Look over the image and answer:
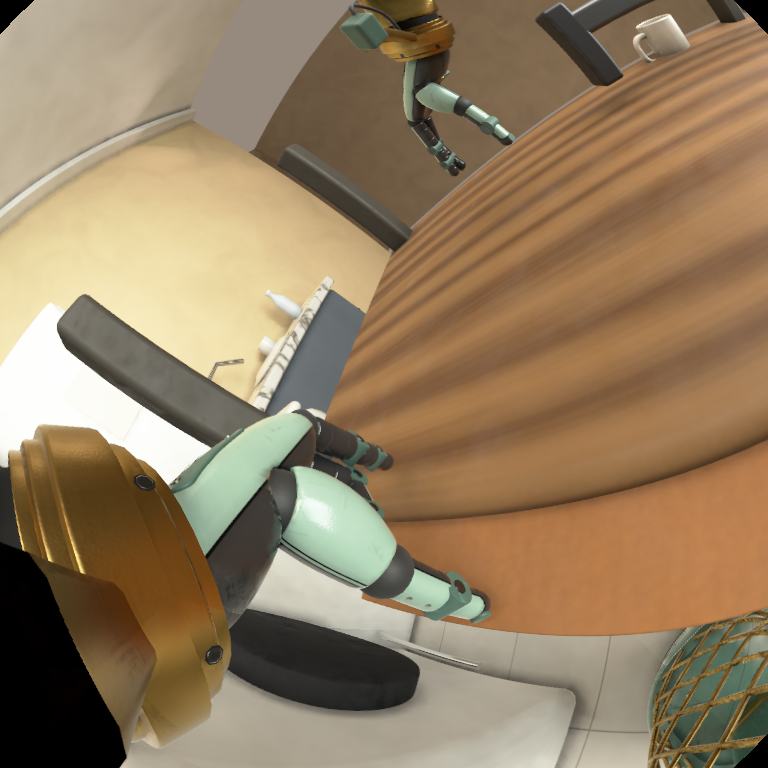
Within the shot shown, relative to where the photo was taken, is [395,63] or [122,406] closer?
[122,406]

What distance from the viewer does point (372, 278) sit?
214.2 cm

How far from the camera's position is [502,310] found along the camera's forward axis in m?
0.21

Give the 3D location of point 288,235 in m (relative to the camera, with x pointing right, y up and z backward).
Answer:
(-0.611, 0.950, -1.787)

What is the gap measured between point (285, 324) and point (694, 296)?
1630 mm

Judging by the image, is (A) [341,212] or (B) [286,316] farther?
(A) [341,212]

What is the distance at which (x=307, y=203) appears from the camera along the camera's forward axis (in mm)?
2015

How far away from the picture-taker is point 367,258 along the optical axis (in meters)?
2.19

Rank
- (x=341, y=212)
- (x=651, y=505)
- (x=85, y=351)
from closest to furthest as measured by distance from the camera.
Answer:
(x=651, y=505), (x=85, y=351), (x=341, y=212)

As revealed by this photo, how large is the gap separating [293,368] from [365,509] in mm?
1193

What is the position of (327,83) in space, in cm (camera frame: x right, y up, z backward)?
(-85.1, 452.7, -311.2)

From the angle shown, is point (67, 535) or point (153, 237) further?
point (153, 237)

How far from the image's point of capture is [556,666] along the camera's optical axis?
51.9 cm

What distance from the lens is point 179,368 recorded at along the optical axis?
240 mm

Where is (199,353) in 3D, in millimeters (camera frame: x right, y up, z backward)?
(-814, 135, -1213)

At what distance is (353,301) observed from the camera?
1.94 metres

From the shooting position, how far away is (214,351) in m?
1.26

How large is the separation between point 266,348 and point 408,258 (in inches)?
39.25

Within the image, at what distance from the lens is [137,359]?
215mm

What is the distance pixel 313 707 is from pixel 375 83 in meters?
5.61

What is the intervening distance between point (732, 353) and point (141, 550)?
0.17 meters

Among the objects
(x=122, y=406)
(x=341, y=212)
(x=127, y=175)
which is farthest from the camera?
(x=341, y=212)

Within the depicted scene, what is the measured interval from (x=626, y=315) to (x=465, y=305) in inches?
5.91
